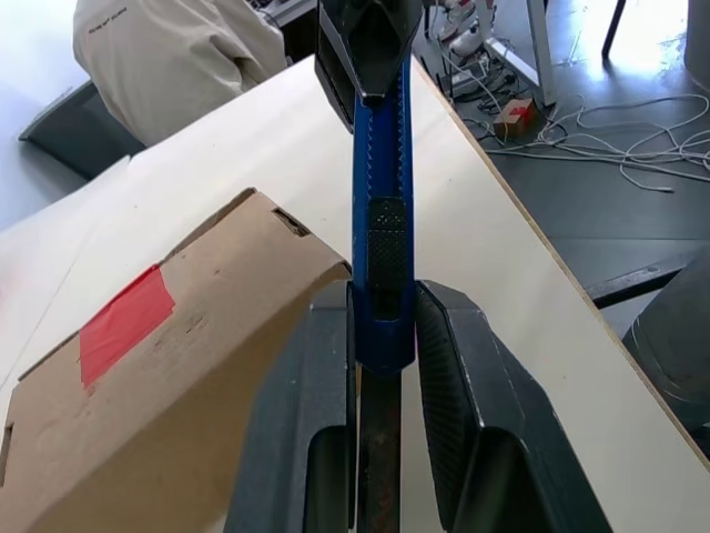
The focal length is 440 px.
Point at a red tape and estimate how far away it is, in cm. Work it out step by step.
Pixel: (144, 304)
Edge pixels: (80, 361), (164, 287)
Apparent span = √((164 - 80)² + (361 - 287)²) = 112 px
Actual span ≈ 4.6 cm
Distance = focal length · actual span / apparent span = 440 · 4.6 / 112 = 18.1 cm
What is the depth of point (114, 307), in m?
0.205
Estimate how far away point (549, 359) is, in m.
0.165
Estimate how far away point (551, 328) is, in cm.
17.4
